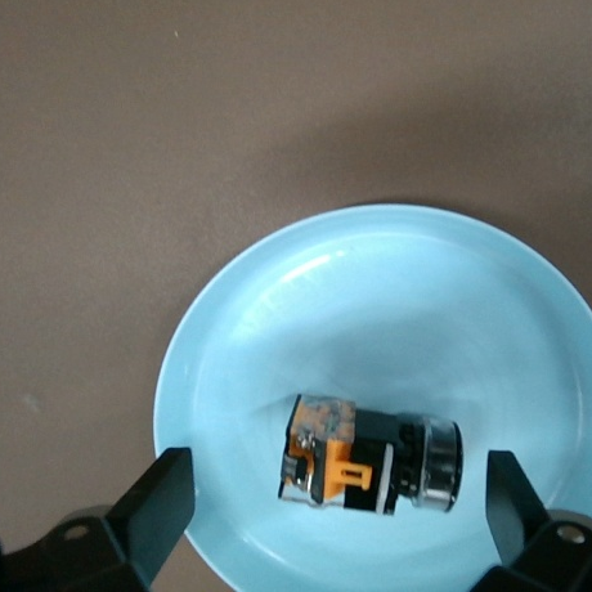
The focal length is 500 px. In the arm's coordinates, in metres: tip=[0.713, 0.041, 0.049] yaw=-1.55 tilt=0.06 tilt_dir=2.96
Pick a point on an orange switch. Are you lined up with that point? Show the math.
Orange switch: pixel (370, 462)
Spot straight below the gripper: (342, 459)
Offset right in the picture ≈ 0.010 m
Offset up in the picture ≈ -0.002 m
Picture right, in the arm's axes = (cos(yaw), sin(yaw)) = (cos(-1.55), sin(-1.55)) = (0.021, -1.000)
Picture up, in the arm's axes = (-sin(yaw), cos(yaw)) = (1.000, 0.021)
Move = offset right × picture right + offset up × picture up = 0.010 × (0.021, -1.000) + (-0.002) × (1.000, 0.021) = (-0.002, -0.010) m
Goal = tip + move = (0.713, 0.041) + (-0.002, -0.010) = (0.711, 0.031) m
Distance to move = √((-0.002)² + (-0.010)²) = 0.010 m
Lined up (within 0.02 m)? 0.010 < 0.02, so yes
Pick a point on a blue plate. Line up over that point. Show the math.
Blue plate: pixel (380, 240)
Spot straight below the gripper: (342, 459)
Offset right in the picture ≈ 0.016 m
Offset up in the picture ≈ 0.076 m
Picture right, in the arm's axes = (cos(yaw), sin(yaw)) = (cos(-1.55), sin(-1.55)) = (0.021, -1.000)
Picture up, in the arm's axes = (-sin(yaw), cos(yaw)) = (1.000, 0.021)
Move = offset right × picture right + offset up × picture up = 0.016 × (0.021, -1.000) + 0.076 × (1.000, 0.021) = (0.076, -0.014) m
Goal = tip + move = (0.713, 0.041) + (0.076, -0.014) = (0.789, 0.027) m
Distance to move = √(0.076² + (-0.014)²) = 0.077 m
Lined up to begin with (within 0.02 m)? 0.077 ≥ 0.02, so no
